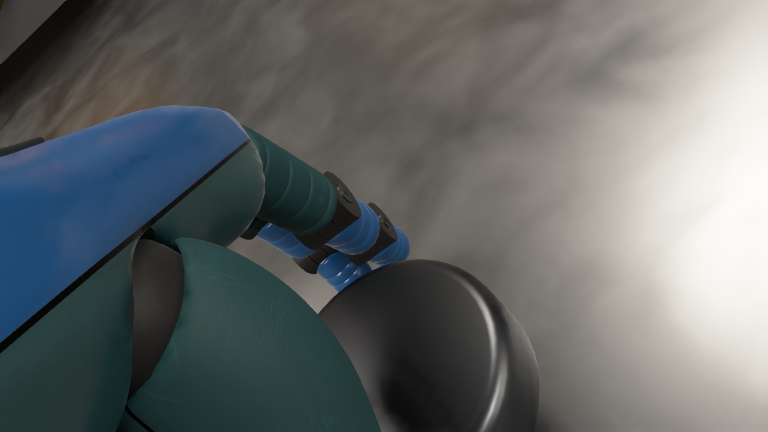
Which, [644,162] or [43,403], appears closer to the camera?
[43,403]

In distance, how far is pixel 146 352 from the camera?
80 mm

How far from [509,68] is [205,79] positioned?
0.231 metres

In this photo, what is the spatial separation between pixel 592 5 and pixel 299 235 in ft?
0.528

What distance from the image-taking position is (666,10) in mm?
234

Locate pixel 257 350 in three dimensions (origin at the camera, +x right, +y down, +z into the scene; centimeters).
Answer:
(-1.6, 1.7, 8.4)

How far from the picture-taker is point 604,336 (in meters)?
0.180

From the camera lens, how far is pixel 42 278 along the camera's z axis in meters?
0.066

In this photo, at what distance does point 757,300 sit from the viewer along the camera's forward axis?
164 millimetres

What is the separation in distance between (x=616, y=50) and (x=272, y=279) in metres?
0.188

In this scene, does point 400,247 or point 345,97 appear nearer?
point 400,247

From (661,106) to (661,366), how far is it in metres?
0.089

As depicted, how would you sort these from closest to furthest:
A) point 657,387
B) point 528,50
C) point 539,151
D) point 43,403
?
point 43,403 < point 657,387 < point 539,151 < point 528,50

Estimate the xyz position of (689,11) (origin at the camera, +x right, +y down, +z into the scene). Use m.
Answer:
(0.107, -0.072, 0.228)

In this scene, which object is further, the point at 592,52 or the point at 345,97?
the point at 345,97

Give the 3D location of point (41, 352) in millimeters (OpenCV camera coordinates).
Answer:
(-33, 13, 62)

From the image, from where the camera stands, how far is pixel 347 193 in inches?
7.00

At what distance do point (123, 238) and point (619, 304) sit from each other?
0.144 meters

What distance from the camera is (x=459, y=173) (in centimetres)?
24.6

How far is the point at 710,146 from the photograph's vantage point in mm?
194

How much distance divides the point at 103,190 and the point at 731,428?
5.72 inches

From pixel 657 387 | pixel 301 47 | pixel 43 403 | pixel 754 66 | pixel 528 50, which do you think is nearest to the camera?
pixel 43 403

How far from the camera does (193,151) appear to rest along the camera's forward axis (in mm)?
108
